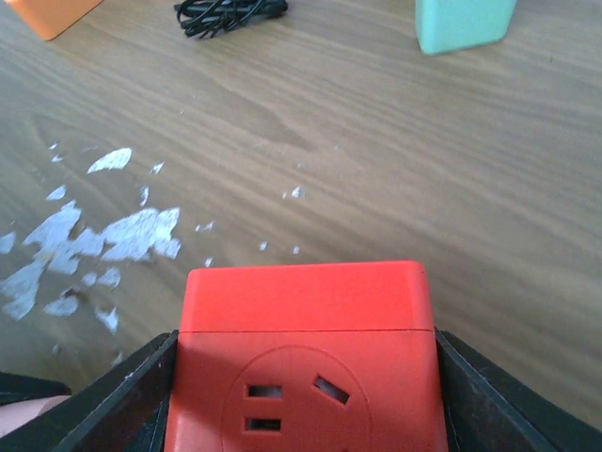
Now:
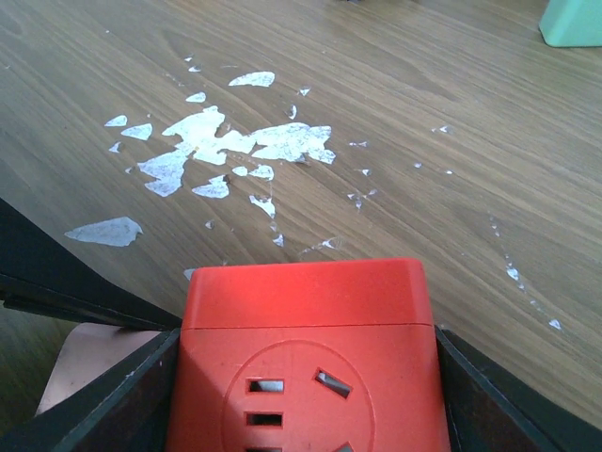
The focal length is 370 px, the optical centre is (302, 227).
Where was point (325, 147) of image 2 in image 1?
[172, 236]
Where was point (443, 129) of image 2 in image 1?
[295, 192]
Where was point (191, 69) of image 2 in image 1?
[54, 158]
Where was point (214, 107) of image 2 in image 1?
[72, 203]
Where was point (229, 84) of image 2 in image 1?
[88, 171]
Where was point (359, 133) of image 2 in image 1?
[207, 212]
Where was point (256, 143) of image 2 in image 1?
[106, 242]
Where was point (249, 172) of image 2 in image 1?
[97, 280]
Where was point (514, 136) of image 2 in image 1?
[375, 188]
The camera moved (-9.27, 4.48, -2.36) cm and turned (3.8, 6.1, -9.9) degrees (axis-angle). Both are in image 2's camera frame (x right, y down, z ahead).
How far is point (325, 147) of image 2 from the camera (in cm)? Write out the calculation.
Same point in image 1: (172, 236)
Lens distortion: small
With the camera's turn undone = (172, 236) rotated by (-3.8, -6.1, 9.9) degrees = (124, 234)
Disparity in x = 124 - 325 = -201 px
Pixels from centre = 124 - 302 = -178 px
Depth = (focal length × move right - pixels from centre × move ahead) / disparity = (370 × (-9.27) - (-178) × (-2.36)) / (-201) = (-3429.9 - 420.08) / (-201) = -3849.98 / (-201) = 19.2 cm
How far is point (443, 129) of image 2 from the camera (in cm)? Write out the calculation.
Same point in image 1: (295, 192)
Lens distortion: small
With the camera's turn undone = (295, 192) rotated by (-3.8, -6.1, 9.9) degrees = (260, 212)
Disparity in x = 260 - 443 = -183 px
Pixels from centre = 260 - 302 = -42 px
Depth = (focal length × move right - pixels from centre × move ahead) / disparity = (370 × (-9.27) - (-42) × (-2.36)) / (-183) = (-3429.9 - 99.12) / (-183) = -3529.02 / (-183) = 19.3 cm
